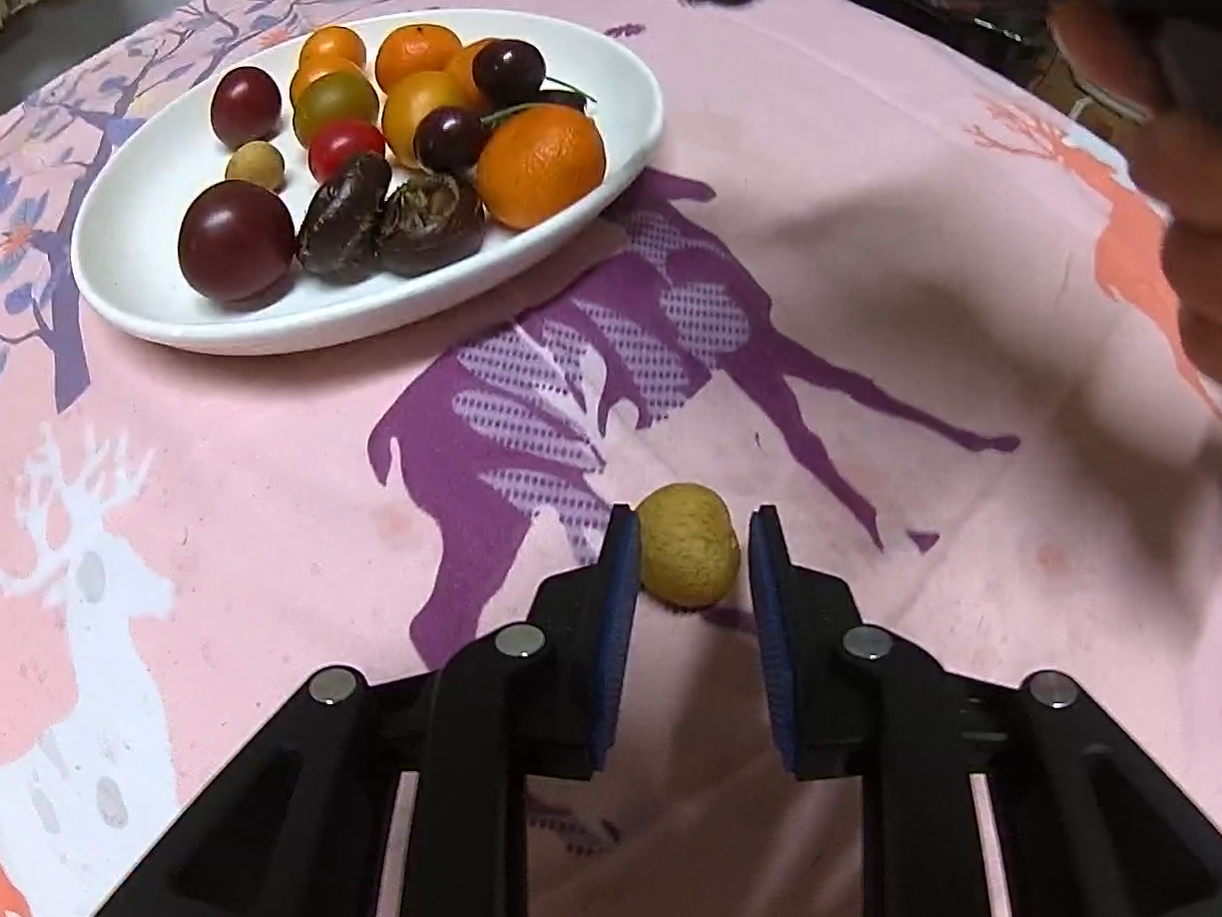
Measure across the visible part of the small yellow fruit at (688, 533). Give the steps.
Actual size ≈ 2.9 cm
Endpoints: (687, 482), (691, 611)
Size in pixels = √((691 - 687)² + (611 - 482)²) = 129 px
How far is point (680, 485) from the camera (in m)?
0.136
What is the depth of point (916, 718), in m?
0.062
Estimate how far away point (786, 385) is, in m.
0.184
